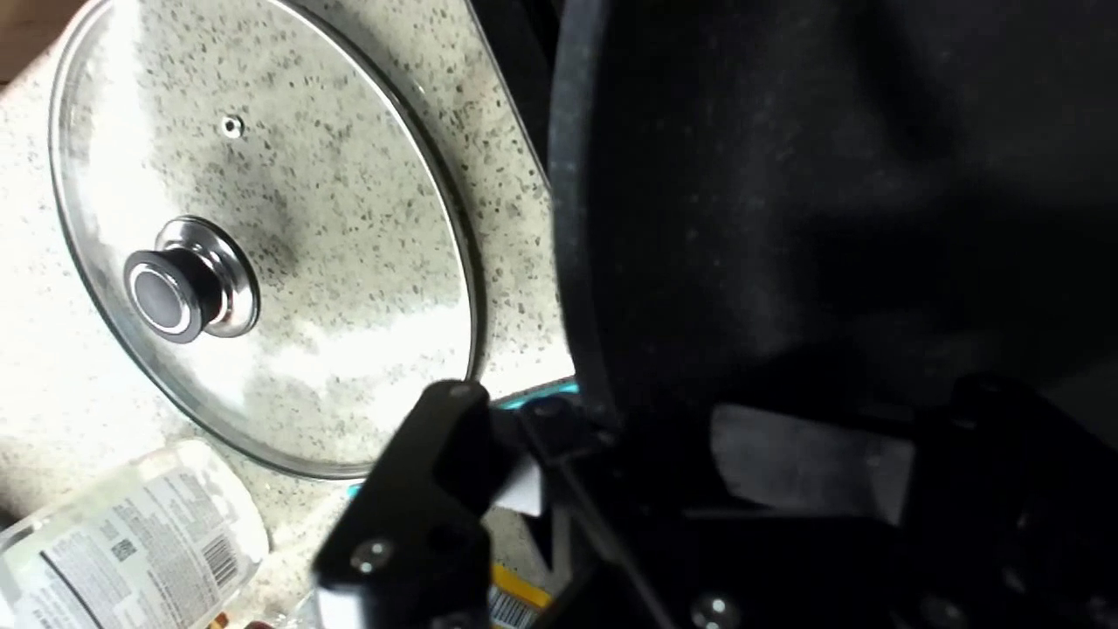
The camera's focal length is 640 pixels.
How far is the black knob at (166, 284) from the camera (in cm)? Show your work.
Actual span: about 4.3 cm
Edge pixels: (135, 253), (206, 324)
Span in pixels = sqrt((206 - 135)^2 + (324 - 253)^2) = 100 px
Depth = focal length * actual span / span in pixels = 640 * 4.3 / 100 = 27.5 cm
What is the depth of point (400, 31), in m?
0.255
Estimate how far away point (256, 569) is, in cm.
43.0
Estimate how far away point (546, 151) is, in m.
0.192
